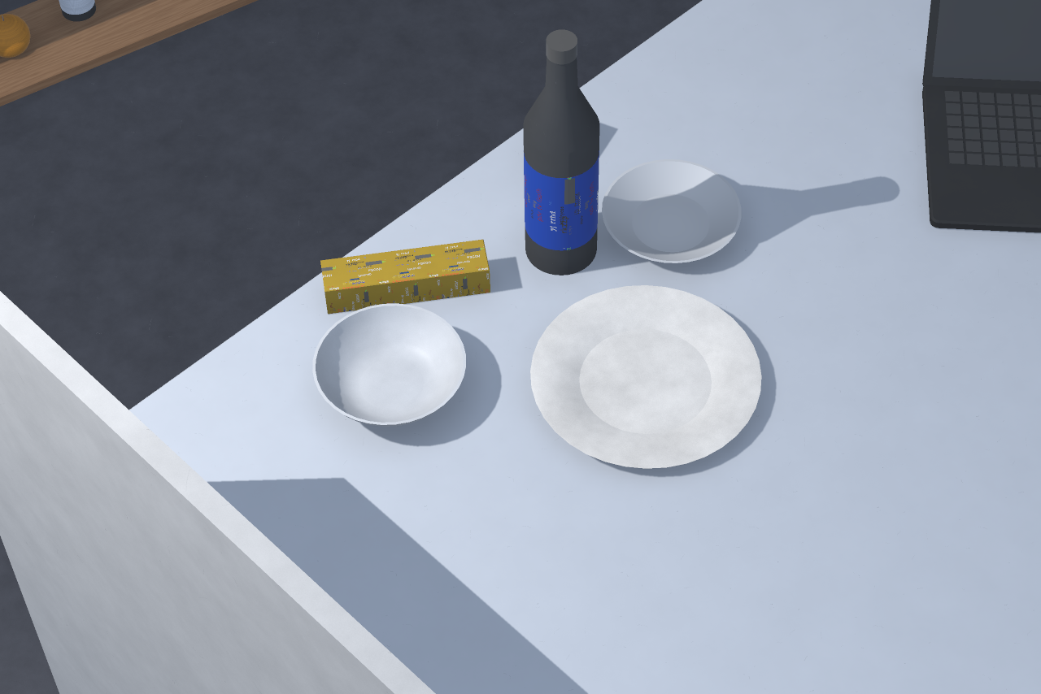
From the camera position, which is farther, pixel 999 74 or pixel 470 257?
pixel 999 74

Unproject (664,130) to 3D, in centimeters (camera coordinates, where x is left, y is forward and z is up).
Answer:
(-16.0, 235.6, 24.1)

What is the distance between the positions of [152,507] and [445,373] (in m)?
0.55

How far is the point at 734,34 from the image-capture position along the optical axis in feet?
8.04

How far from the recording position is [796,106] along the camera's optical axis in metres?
2.38

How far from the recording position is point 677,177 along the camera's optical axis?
2.29m

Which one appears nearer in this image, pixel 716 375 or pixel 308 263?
pixel 716 375

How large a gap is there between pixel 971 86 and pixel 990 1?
0.323 feet

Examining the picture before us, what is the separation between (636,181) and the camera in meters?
2.29

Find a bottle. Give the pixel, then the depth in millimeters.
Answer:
(561,166), 2097 millimeters

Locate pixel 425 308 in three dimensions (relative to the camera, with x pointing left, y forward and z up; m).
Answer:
(0.098, 2.202, 0.040)

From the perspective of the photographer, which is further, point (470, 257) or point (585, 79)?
point (585, 79)

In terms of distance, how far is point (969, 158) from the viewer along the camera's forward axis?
2306 mm

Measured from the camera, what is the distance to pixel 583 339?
2163 mm

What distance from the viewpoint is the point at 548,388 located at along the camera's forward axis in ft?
6.96

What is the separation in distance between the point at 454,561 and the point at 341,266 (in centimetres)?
35.9

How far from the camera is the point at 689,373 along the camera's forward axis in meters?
2.14

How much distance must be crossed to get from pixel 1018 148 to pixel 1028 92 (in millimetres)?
89
